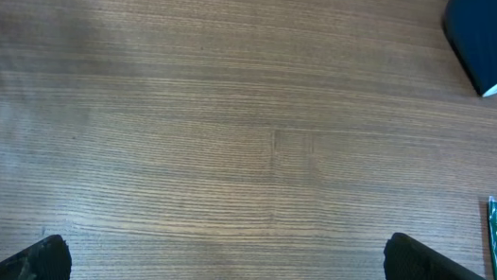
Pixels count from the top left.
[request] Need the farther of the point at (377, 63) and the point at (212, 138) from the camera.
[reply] point at (377, 63)
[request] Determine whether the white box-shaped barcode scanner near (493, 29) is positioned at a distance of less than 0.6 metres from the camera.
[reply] yes
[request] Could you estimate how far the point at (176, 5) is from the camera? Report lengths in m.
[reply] 0.300
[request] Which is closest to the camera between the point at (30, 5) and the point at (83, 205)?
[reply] point at (83, 205)
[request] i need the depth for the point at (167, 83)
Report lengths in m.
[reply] 0.275
